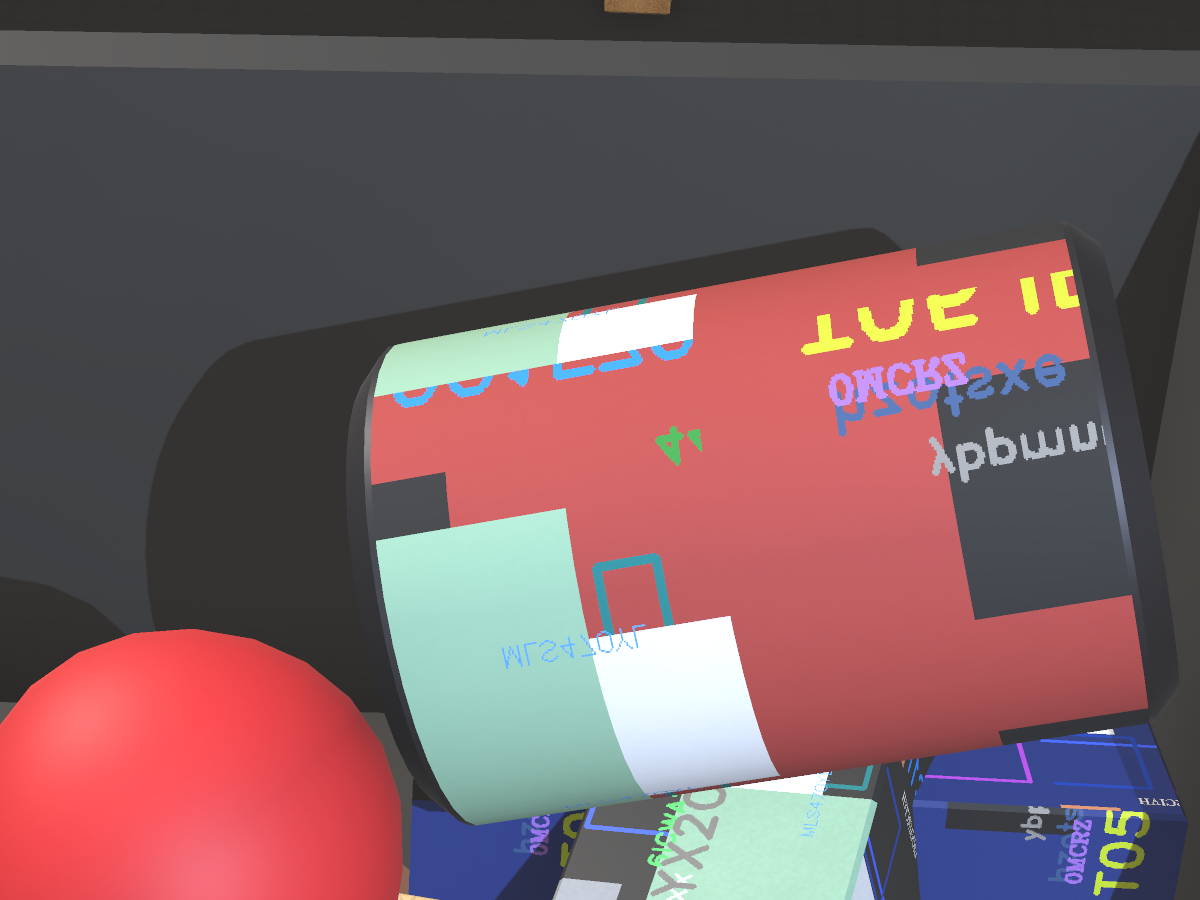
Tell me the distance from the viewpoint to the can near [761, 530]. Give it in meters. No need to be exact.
about 0.34 meters
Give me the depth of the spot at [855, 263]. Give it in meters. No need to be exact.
about 0.36 meters
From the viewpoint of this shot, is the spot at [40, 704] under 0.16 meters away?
no
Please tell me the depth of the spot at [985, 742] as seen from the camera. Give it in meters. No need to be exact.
about 0.36 meters
